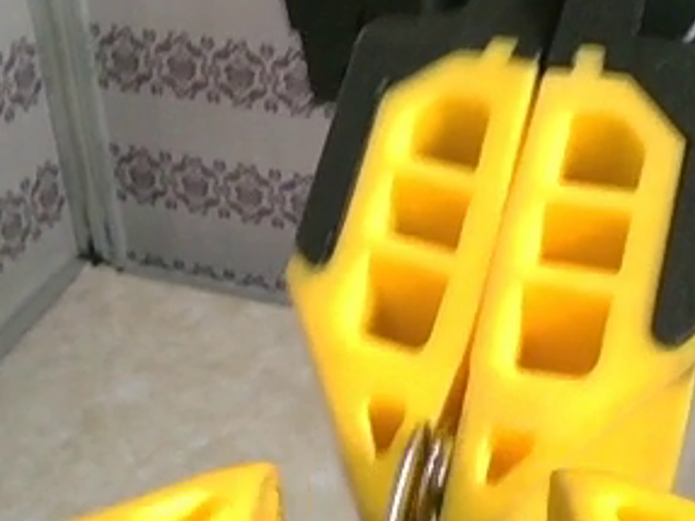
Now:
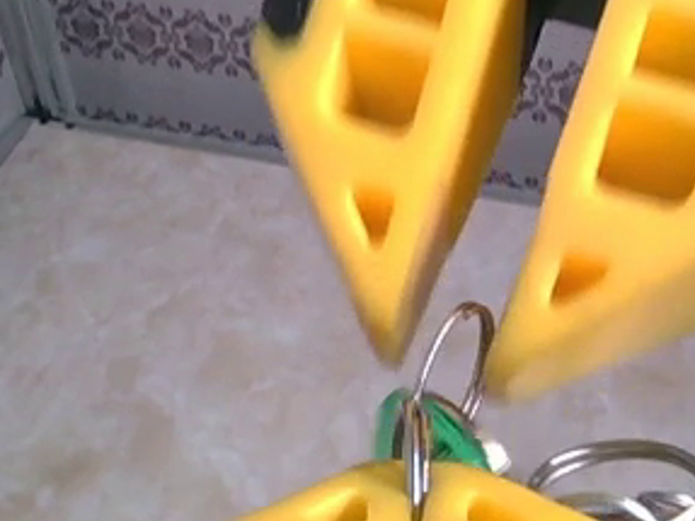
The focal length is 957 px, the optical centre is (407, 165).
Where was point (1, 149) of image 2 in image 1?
[54, 288]
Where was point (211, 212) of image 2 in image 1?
[253, 357]
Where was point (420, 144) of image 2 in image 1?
moved
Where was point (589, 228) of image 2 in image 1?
moved
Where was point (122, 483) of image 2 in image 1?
out of view
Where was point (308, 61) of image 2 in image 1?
moved
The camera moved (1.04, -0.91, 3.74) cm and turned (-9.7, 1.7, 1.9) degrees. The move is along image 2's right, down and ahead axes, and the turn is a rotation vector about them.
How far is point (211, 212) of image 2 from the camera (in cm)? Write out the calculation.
Same point in image 1: (253, 357)
Lens distortion: small
Without the rotation = (253, 357) rotated by (9.7, -1.7, -1.9) degrees = (231, 198)
Parallax in x = 231 − 211 = 20 px
Pixels from centre = 231 − 407 = -176 px
Depth = (focal length × move right − pixels from centre × move ahead) / parallax = (957 × 1.04 − (-176) × 3.74) / 20 = (995.28 − (-658.24)) / 20 = 1653.52 / 20 = 82.7 cm
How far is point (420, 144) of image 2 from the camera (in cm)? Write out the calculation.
Same point in image 1: it moved, so can't triangulate
Depth ≈ 10.7 cm
